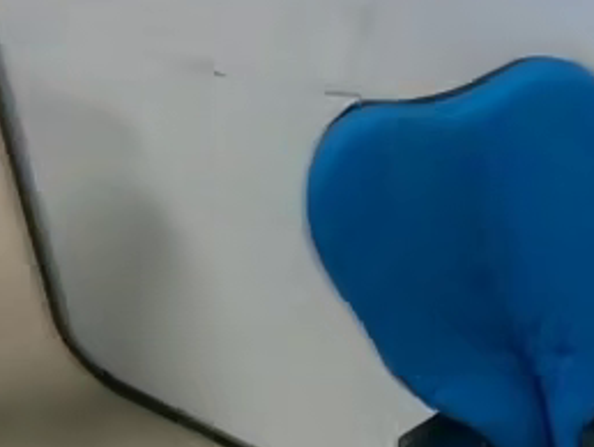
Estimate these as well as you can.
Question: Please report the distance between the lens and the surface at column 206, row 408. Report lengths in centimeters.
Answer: The depth is 17.8 centimeters.

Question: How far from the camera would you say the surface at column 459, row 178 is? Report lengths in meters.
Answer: Close to 0.087 meters.

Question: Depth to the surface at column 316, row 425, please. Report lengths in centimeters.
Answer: Roughly 16.2 centimeters from the viewpoint.

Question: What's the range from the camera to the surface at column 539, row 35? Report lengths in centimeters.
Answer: 9.9 centimeters from the camera.

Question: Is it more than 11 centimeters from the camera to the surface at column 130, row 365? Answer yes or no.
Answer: yes

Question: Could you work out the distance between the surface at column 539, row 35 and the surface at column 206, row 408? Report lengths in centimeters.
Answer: About 10.7 centimeters.

